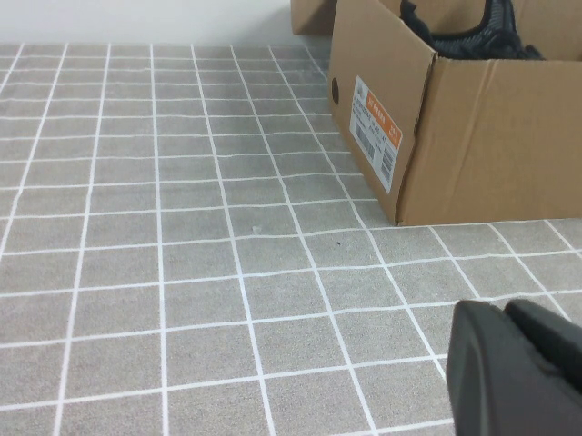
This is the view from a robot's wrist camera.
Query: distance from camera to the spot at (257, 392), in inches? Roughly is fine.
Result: 11 inches.
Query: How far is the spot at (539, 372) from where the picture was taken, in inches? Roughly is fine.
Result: 3 inches.
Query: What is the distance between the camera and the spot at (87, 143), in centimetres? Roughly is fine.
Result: 46 centimetres.
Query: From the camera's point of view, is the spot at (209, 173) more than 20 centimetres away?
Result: Yes.
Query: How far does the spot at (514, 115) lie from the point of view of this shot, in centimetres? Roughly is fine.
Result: 36 centimetres.
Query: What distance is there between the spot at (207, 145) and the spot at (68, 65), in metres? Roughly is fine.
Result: 0.23 metres.
